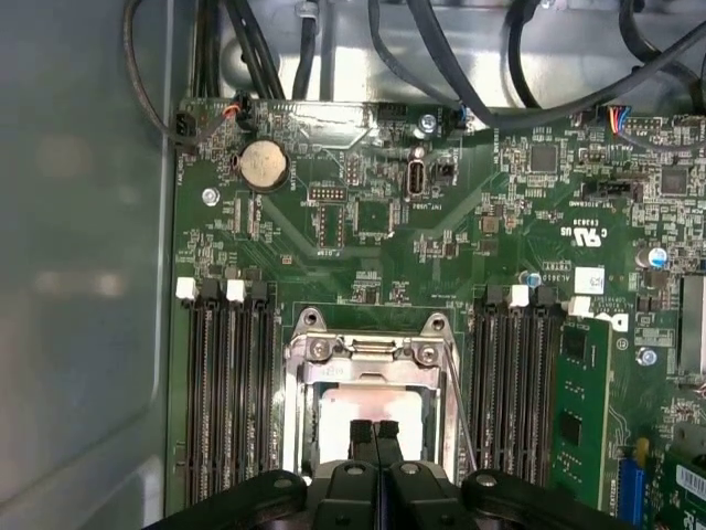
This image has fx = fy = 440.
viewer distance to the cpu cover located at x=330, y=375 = 18.6 cm
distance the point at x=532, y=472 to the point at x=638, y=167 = 14.2 cm
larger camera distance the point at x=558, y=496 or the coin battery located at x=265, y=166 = The coin battery located at x=265, y=166
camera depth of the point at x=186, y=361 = 19.1 cm
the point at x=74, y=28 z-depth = 12.8 cm
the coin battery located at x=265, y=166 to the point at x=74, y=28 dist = 7.9 cm
